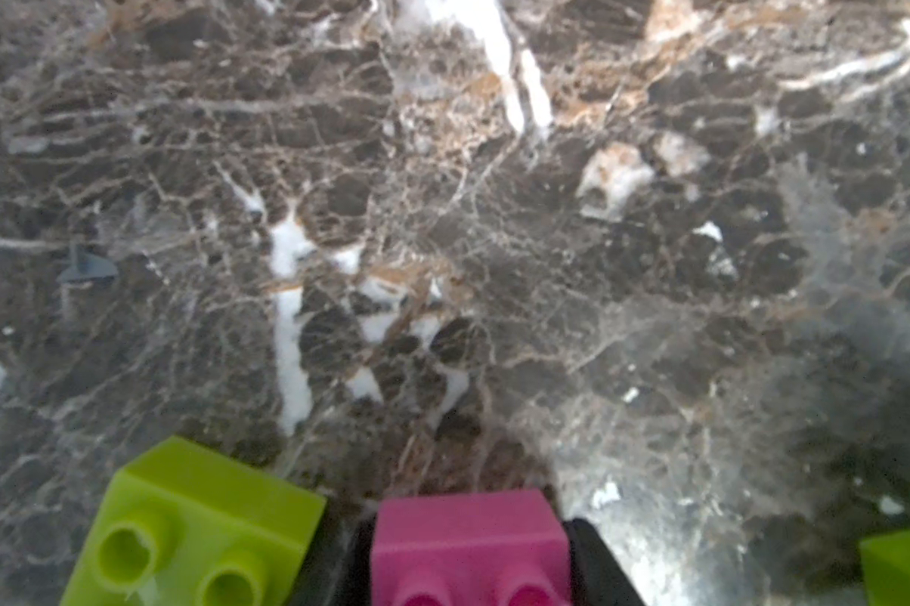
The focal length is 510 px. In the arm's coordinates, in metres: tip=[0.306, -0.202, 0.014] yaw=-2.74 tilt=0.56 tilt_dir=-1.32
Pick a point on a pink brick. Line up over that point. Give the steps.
Pink brick: at (472, 598)
Spot straight below the gripper: (455, 542)
Gap right in the picture ≈ 0.000 m
Gap up in the picture ≈ 0.001 m
Picture right, in the arm's axes = (cos(yaw), sin(yaw)) = (cos(-2.74), sin(-2.74)) = (-0.920, -0.391)
Picture up, in the arm's axes = (-sin(yaw), cos(yaw)) = (0.391, -0.920)
Move = gap right × picture right + gap up × picture up = 0.000 × (-0.920, -0.391) + 0.001 × (0.391, -0.920) = (0.000, -0.001) m
New position = tip + move = (0.306, -0.202) + (0.000, -0.001) = (0.306, -0.203) m
Distance to move = √(0.000² + (-0.001)²) = 0.001 m
Lined up before the move (within 0.02 m)? 0.001 < 0.02, so yes
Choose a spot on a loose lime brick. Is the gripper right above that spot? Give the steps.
Loose lime brick: at (174, 584)
Spot straight below the gripper: (455, 542)
Gap right in the picture ≈ -0.043 m
Gap up in the picture ≈ 0.003 m
Picture right, in the arm's axes = (cos(yaw), sin(yaw)) = (cos(-2.74), sin(-2.74)) = (-0.920, -0.391)
Picture up, in the arm's axes = (-sin(yaw), cos(yaw)) = (0.391, -0.920)
Move = gap right × picture right + gap up × picture up = -0.043 × (-0.920, -0.391) + 0.003 × (0.391, -0.920) = (0.041, 0.014) m
New position = tip + move = (0.306, -0.202) + (0.041, 0.014) = (0.347, -0.188) m
Distance to move = √(0.041² + 0.014²) = 0.043 m
Lined up (within 0.02 m)? 0.043 ≥ 0.02, so no
